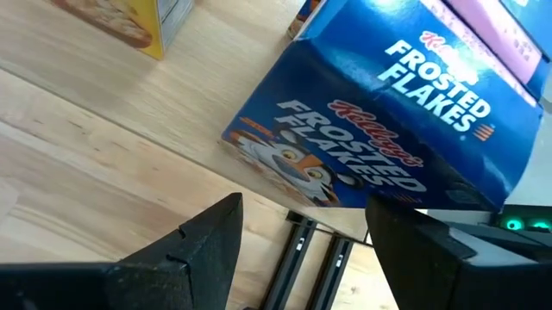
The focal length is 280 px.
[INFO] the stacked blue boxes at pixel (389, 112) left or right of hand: Right.
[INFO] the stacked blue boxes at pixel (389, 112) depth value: 5.9 cm.
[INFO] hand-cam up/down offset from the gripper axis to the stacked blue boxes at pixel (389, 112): 4.4 cm up.
